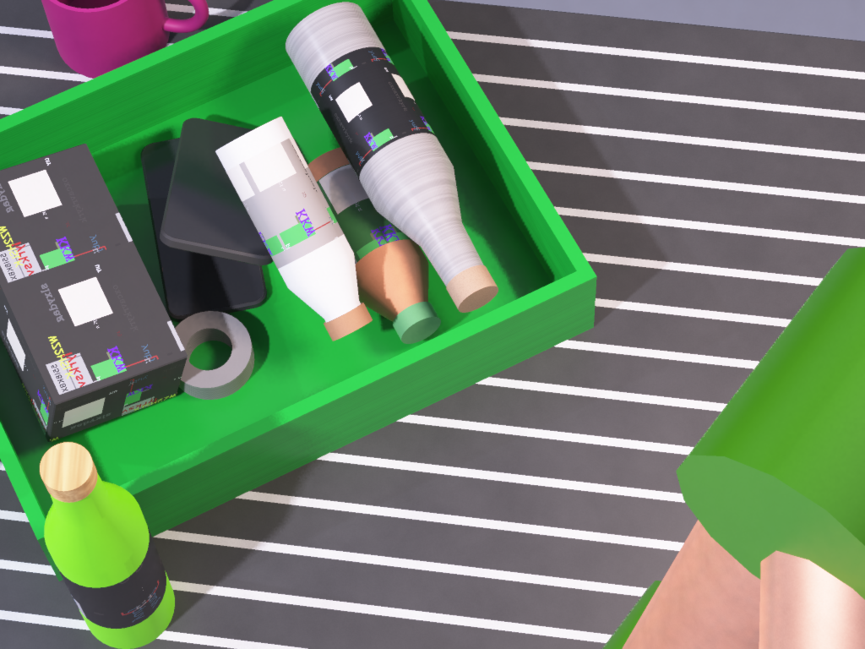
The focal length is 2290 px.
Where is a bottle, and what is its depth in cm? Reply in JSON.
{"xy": [104, 551], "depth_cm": 135.1}
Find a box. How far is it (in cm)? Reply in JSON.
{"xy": [78, 298], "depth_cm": 150.1}
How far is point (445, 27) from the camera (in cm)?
169.2
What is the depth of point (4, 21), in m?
1.709
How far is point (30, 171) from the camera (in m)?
1.533
